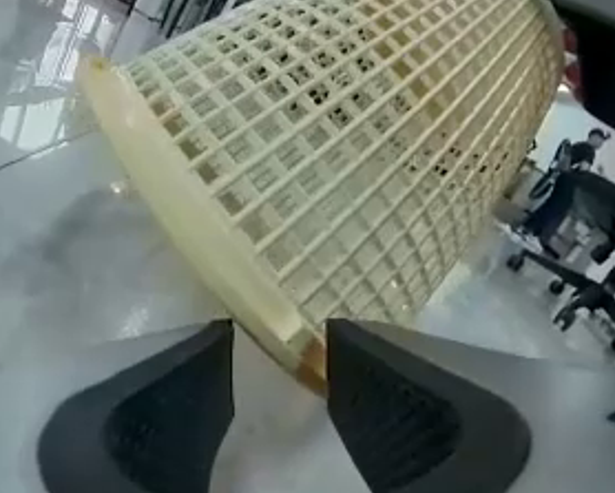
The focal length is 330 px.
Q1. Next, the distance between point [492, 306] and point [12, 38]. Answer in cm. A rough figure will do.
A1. The distance is about 118 cm.

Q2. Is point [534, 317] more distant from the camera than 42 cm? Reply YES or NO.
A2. YES.

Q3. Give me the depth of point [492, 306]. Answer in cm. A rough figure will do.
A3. Point [492, 306] sits about 75 cm away.

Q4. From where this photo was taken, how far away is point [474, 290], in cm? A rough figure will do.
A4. The depth is 78 cm.

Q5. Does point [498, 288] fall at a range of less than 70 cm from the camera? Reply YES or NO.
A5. NO.

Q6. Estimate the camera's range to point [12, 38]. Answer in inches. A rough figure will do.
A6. The depth is 17 in.

